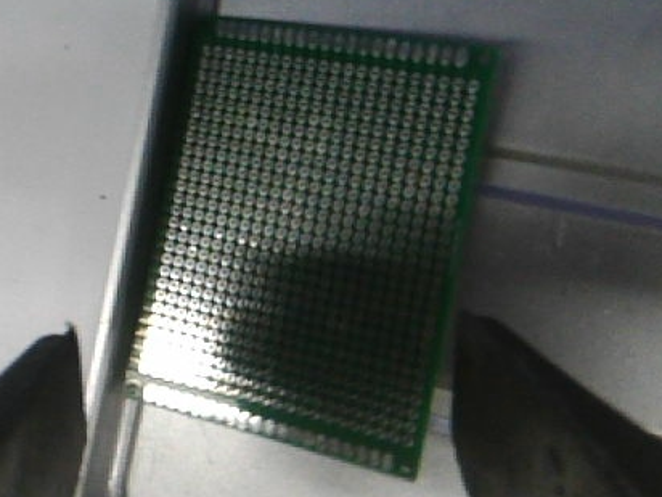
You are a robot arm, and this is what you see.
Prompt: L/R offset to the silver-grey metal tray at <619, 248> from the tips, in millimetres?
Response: right 63 mm

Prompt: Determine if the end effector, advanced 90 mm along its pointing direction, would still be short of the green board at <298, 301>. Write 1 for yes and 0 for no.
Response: 0

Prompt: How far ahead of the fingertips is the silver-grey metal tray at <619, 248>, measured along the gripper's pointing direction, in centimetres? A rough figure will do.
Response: 3 cm

